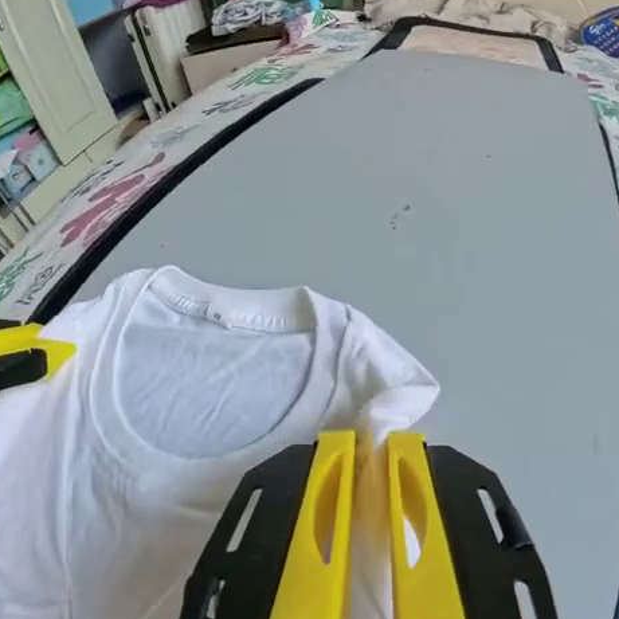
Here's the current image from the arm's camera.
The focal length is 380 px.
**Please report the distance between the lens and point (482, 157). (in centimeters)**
65.3 centimeters

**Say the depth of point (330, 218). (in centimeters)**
57.3 centimeters

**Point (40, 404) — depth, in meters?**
0.440 meters

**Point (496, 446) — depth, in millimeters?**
299 millimeters

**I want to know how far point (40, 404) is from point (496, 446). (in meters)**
0.551 meters

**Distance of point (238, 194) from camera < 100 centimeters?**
yes

